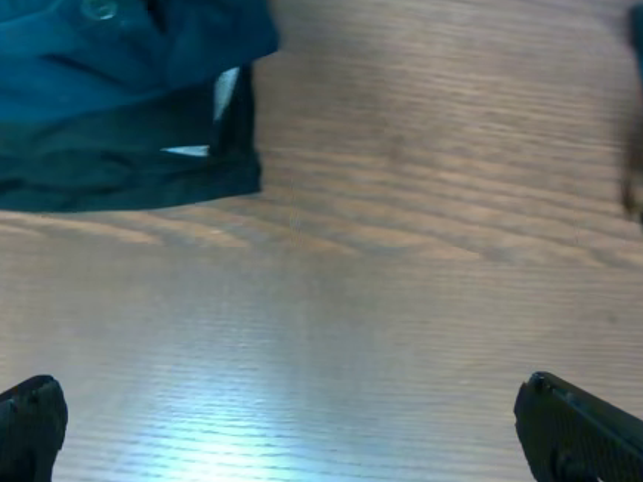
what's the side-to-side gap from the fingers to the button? left by 0.096 meters
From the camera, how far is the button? approximately 0.235 meters
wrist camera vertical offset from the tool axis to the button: up by 0.070 meters
